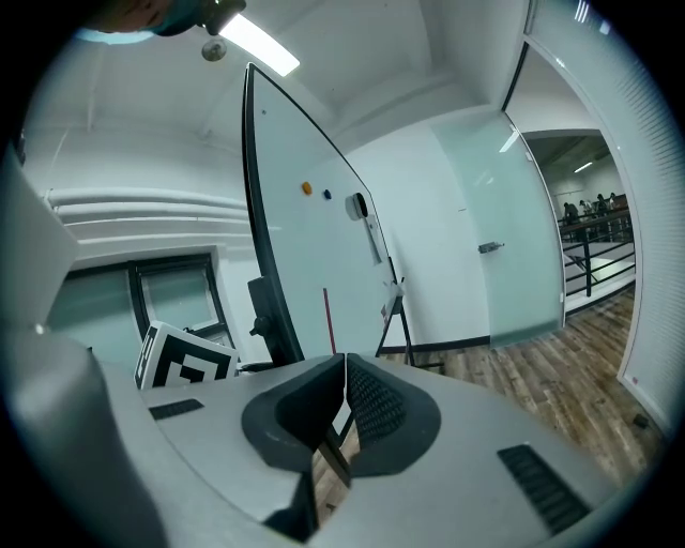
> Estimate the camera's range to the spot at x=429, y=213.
Looks like 1.44 metres.
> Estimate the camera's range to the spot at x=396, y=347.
Looks like 1.81 metres.
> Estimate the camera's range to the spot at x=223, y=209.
Looks like 1.34 metres.
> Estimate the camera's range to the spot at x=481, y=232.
Looks like 1.22 metres.
